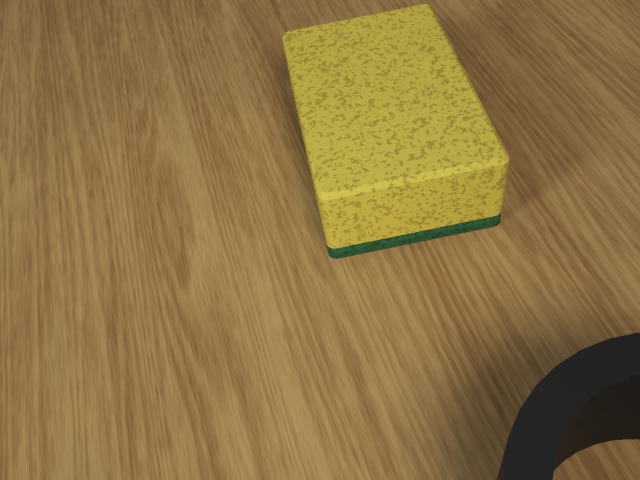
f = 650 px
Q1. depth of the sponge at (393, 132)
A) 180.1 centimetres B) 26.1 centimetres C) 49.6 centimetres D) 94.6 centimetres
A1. B)

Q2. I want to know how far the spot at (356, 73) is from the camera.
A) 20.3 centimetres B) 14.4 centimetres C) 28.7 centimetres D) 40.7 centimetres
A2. C)

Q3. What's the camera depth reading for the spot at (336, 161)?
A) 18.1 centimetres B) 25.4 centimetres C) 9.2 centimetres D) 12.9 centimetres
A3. B)

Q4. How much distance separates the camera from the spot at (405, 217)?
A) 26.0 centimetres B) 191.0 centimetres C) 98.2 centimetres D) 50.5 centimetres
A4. A)

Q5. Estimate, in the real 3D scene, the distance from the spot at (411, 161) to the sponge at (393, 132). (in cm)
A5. 1.8 centimetres

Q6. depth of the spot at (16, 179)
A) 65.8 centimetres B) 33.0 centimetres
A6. B)

